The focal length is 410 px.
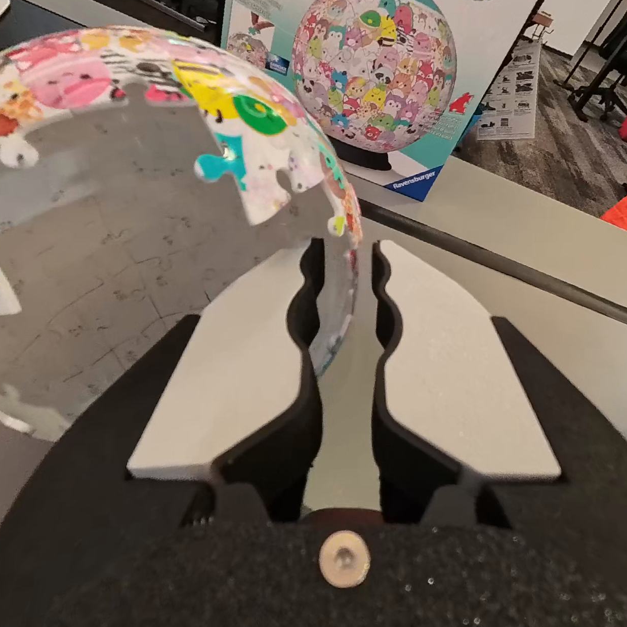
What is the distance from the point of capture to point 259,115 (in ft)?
0.306

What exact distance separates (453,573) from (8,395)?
0.338 ft

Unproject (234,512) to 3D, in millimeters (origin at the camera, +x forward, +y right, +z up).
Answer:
(61, -10, -27)

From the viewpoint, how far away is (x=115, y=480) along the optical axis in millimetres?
66

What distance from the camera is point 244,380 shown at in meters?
0.080

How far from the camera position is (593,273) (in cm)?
35.0

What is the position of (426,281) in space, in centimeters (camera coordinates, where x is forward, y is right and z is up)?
(10.2, 3.0, 0.9)

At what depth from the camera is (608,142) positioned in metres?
3.074

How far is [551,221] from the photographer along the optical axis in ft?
1.287

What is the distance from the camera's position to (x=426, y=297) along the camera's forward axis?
0.319ft

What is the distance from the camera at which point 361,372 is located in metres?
0.219

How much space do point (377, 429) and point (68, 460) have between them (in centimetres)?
5.0

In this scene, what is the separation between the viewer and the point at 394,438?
70 mm

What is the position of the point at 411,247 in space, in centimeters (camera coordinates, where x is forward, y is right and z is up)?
(30.1, 7.6, 5.1)
